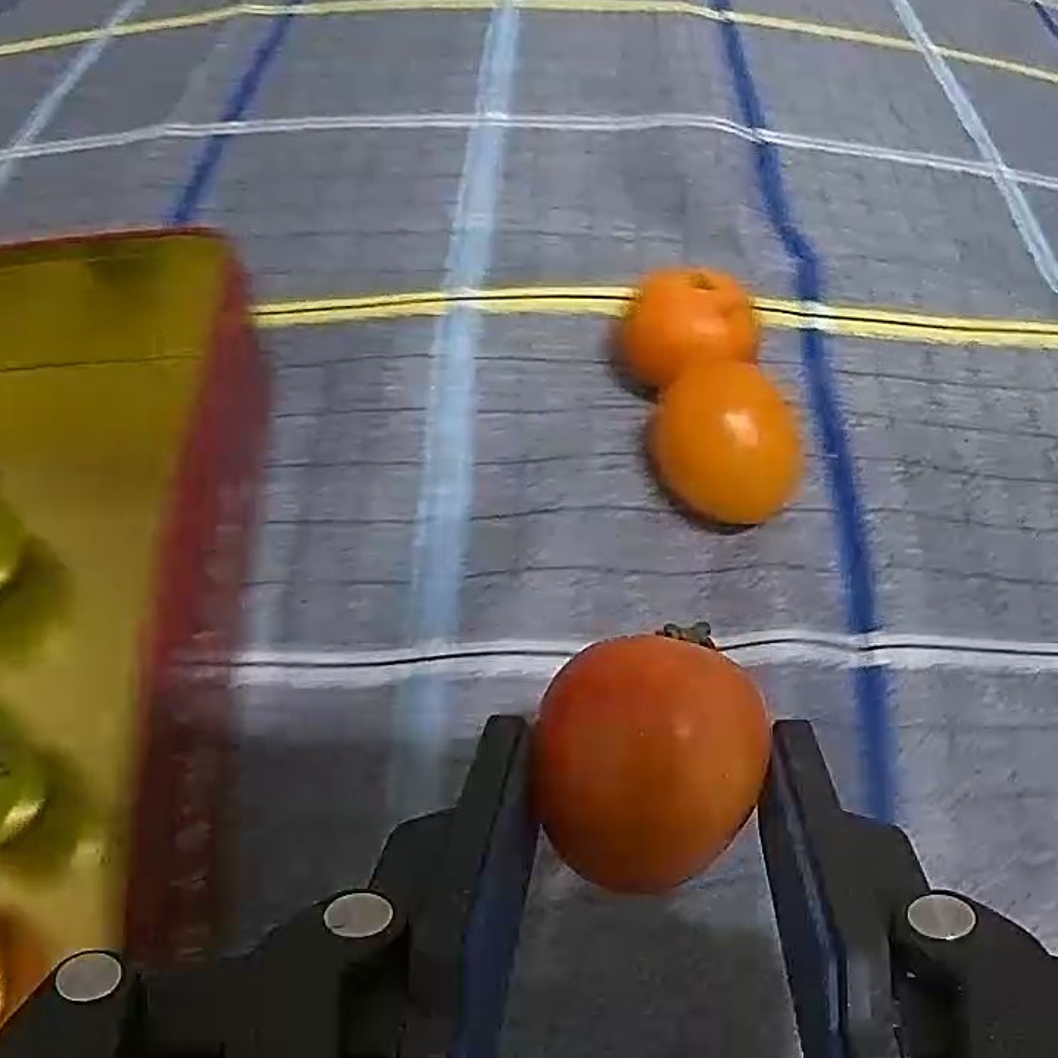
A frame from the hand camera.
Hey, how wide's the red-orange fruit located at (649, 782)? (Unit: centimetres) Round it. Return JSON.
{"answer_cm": 3}
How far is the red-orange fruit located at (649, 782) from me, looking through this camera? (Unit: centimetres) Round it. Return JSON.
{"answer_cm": 10}
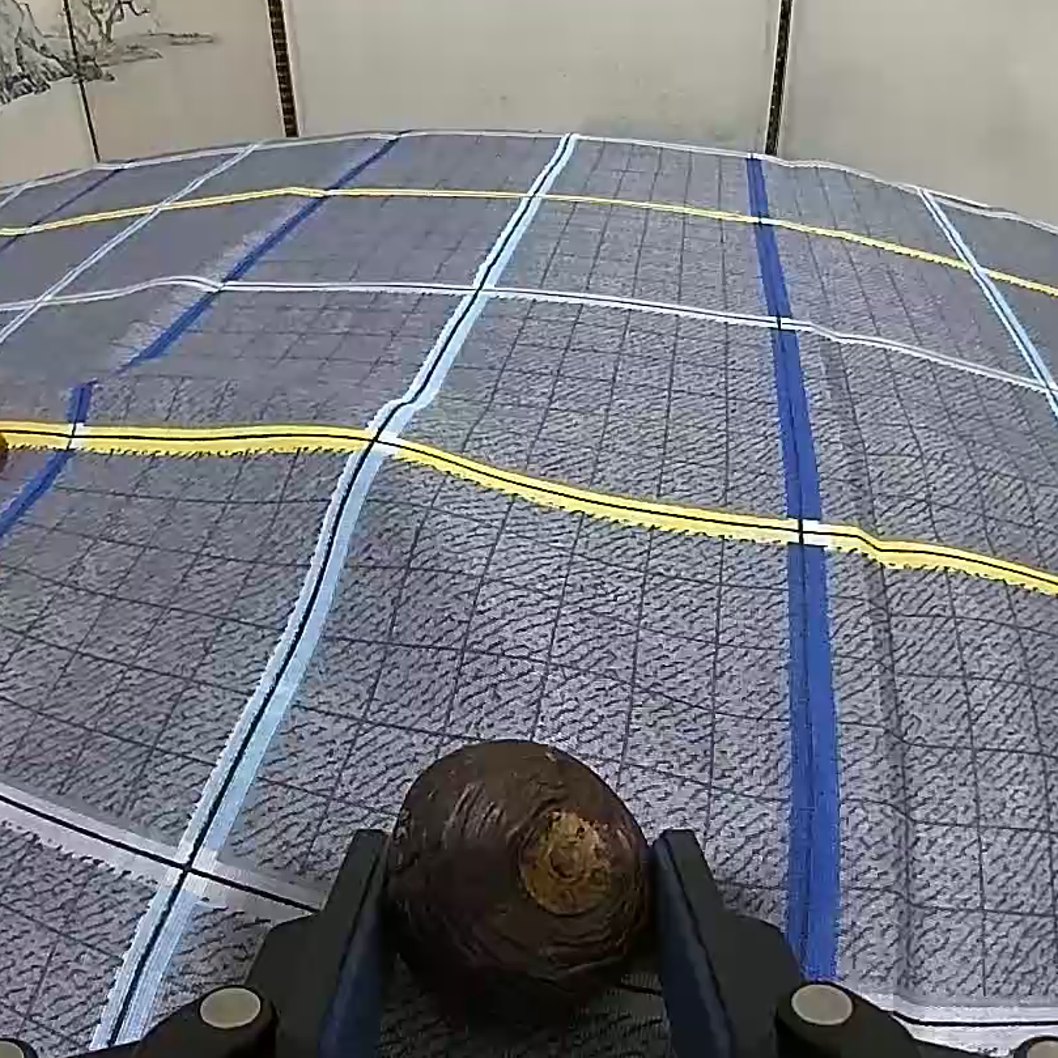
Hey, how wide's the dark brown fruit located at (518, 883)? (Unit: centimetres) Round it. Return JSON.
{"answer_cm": 3}
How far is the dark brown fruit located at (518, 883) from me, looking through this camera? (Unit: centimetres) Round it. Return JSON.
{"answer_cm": 10}
